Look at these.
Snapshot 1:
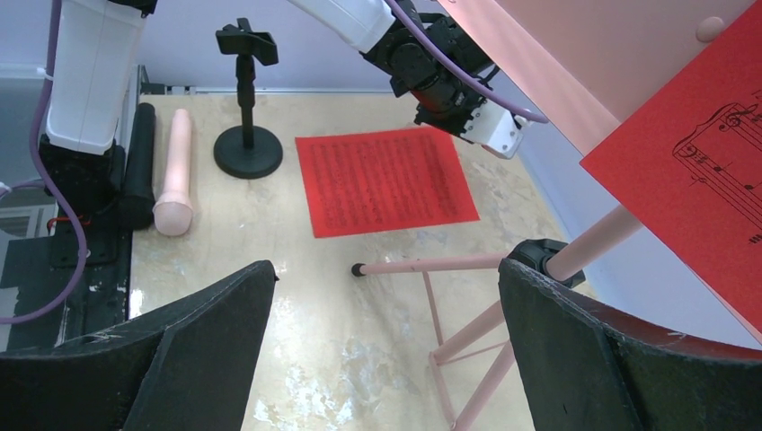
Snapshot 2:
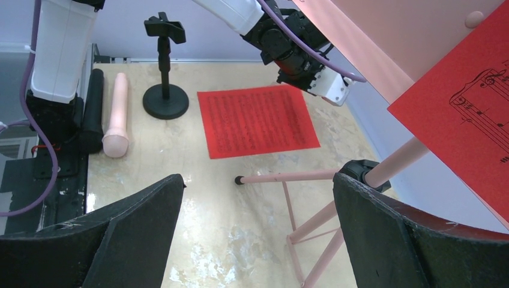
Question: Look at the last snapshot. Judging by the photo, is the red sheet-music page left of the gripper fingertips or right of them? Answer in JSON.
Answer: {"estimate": "right"}

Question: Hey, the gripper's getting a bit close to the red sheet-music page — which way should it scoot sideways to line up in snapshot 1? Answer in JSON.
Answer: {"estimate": "right"}

